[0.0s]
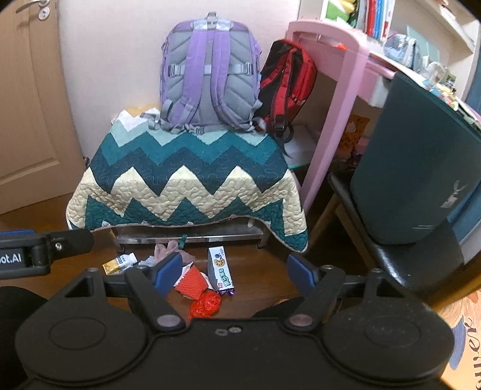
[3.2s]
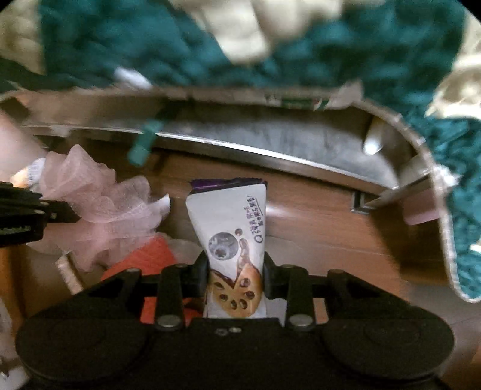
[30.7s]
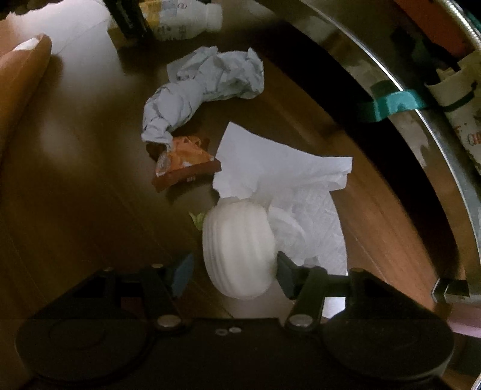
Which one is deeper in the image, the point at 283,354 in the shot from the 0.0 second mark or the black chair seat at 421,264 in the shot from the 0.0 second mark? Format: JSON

{"result": "black chair seat at 421,264 in the shot from the 0.0 second mark"}

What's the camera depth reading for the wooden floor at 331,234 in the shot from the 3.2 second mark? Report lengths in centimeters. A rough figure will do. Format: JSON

{"result_cm": 32}

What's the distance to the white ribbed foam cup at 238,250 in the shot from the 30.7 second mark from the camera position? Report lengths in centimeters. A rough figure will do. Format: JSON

{"result_cm": 12}

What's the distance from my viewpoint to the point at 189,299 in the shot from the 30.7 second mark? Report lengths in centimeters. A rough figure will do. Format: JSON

{"result_cm": 18}

